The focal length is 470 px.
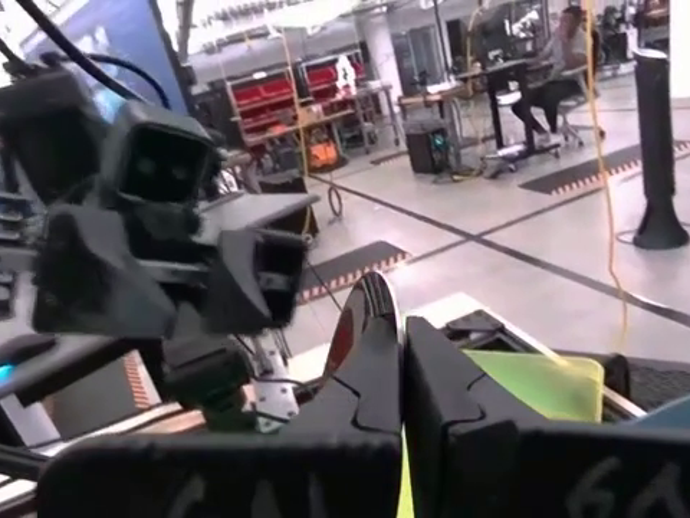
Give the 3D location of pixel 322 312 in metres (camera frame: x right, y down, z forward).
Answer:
(-0.130, 0.313, 2.715)

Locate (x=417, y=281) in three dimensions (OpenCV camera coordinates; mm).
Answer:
(430, 133, 2782)

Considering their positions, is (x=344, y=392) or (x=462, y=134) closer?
(x=344, y=392)

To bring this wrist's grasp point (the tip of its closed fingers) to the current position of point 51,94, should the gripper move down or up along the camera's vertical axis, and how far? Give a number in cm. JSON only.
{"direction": "up", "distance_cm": 11.1}

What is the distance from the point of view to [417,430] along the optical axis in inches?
3.26

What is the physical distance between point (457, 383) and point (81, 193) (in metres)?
0.271

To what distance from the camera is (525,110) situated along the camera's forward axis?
4290 millimetres

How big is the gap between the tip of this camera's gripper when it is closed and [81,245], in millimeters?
160

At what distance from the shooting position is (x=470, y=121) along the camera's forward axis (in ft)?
15.782

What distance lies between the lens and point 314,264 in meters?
3.445

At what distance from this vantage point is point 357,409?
0.064 metres

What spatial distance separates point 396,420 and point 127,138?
0.772ft

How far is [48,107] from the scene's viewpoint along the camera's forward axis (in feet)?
0.847

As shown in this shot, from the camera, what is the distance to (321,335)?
2.468m

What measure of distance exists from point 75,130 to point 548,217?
3264 millimetres

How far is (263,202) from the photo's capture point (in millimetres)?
1207

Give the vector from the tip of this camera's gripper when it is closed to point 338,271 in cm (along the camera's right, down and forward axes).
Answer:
(-5.5, 6.5, 309.2)

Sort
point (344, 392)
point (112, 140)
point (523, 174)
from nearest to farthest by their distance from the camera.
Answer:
point (344, 392)
point (112, 140)
point (523, 174)

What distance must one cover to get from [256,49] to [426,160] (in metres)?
2.083

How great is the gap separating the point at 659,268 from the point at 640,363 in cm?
166.3

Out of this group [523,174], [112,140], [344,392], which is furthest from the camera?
[523,174]

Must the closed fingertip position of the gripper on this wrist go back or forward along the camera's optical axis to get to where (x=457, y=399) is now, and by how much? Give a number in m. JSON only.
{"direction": "back", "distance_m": 0.041}

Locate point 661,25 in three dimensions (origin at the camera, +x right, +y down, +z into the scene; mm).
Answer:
(3240, -2389, 4768)

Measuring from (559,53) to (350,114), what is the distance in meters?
2.206

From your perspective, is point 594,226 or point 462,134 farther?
point 462,134

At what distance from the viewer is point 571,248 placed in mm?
2673

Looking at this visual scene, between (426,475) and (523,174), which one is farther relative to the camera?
(523,174)
